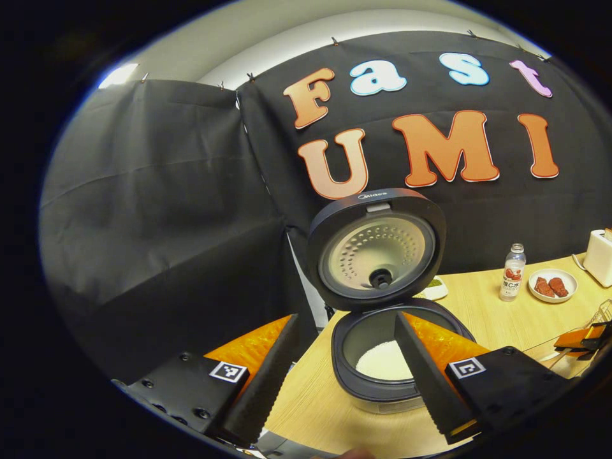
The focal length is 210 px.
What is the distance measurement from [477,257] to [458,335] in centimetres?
66.8

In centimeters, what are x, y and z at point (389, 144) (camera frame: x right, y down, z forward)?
(28.7, -35.4, 63.2)

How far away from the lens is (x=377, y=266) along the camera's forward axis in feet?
1.078

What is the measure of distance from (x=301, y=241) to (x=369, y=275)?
77.6cm

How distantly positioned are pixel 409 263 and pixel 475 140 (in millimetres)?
558

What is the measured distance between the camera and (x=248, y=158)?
0.993 metres

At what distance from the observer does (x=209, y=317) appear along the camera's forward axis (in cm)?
63.8

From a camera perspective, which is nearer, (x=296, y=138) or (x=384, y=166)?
(x=384, y=166)

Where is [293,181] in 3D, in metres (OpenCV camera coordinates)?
(-0.067, -0.270, 0.985)

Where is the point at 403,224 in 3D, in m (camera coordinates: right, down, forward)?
(0.139, -0.008, 0.269)

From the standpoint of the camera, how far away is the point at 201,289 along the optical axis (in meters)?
0.639

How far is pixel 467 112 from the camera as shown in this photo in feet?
1.357

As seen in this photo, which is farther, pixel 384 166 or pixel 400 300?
pixel 384 166

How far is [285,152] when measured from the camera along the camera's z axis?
95.1cm

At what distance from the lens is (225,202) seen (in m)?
0.824

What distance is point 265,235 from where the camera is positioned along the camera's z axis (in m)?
0.973

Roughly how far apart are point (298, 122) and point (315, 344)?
3.240ft

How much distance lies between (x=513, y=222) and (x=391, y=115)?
61.7 centimetres

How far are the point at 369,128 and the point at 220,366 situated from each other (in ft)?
2.698

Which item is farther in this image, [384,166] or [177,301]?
[384,166]

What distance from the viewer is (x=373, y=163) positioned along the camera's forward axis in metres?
0.688

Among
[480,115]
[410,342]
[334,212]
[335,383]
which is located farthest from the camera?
[480,115]

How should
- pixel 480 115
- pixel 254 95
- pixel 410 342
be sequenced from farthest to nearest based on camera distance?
pixel 254 95 > pixel 480 115 > pixel 410 342
